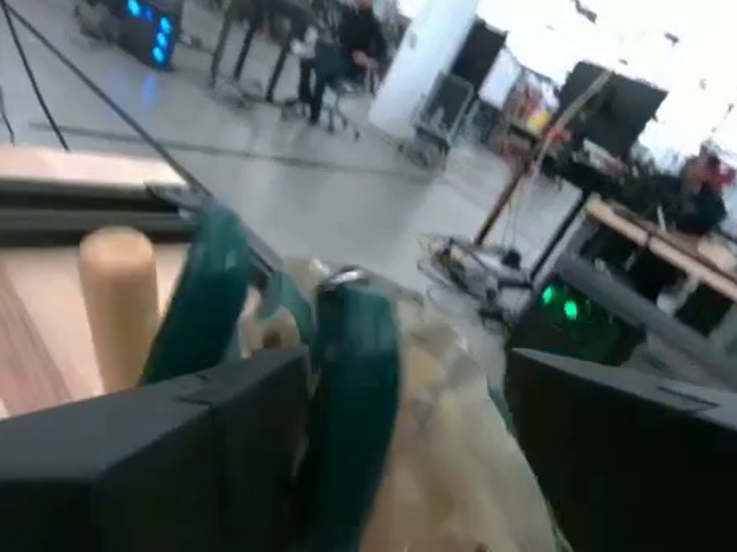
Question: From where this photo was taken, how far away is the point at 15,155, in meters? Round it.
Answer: Approximately 0.5 meters.

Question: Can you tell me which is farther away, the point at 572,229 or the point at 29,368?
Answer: The point at 572,229.

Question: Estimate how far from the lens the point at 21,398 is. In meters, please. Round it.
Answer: Approximately 0.3 meters.

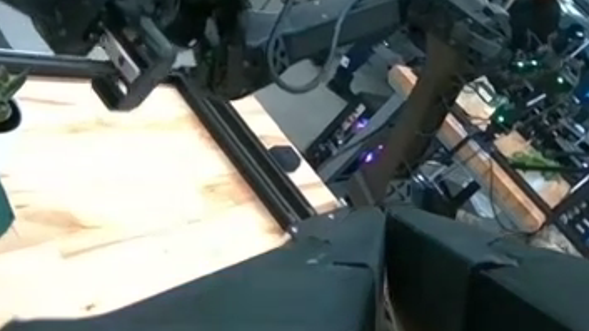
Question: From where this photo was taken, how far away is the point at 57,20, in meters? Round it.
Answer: Approximately 0.3 meters.

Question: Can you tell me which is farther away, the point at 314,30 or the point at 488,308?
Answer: The point at 314,30.

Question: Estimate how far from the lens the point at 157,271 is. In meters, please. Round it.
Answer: Approximately 0.6 meters.

